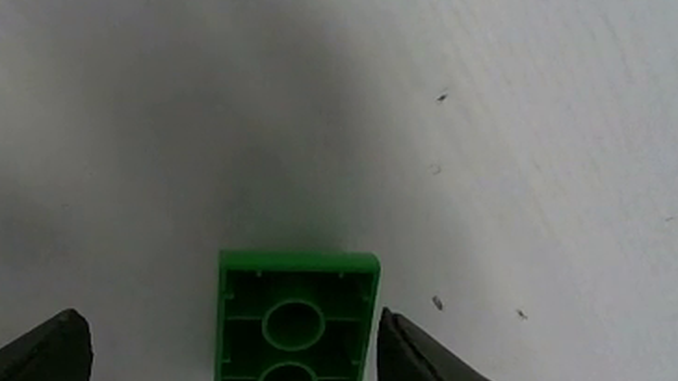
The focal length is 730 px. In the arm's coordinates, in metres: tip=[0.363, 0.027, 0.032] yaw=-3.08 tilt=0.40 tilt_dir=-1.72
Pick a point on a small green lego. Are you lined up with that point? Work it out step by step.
Small green lego: at (292, 309)
Spot straight below the gripper: (231, 327)
Gap right in the image ≈ 0.012 m
Gap up in the image ≈ 0.003 m
Image right, in the arm's axes = (cos(yaw), sin(yaw)) = (cos(-3.08), sin(-3.08)) = (-0.998, -0.062)
Image up, in the arm's axes = (-sin(yaw), cos(yaw)) = (0.062, -0.998)
Move = gap right · image right + gap up · image up = 0.012 · (-0.998, -0.062) + 0.003 · (0.062, -0.998) = (-0.012, -0.004) m
Target = tip + move = (0.363, 0.027) + (-0.012, -0.004) = (0.351, 0.023) m
Distance to move = √((-0.012)² + (-0.004)²) = 0.013 m
Lined up (within 0.02 m)? 0.013 < 0.02, so yes
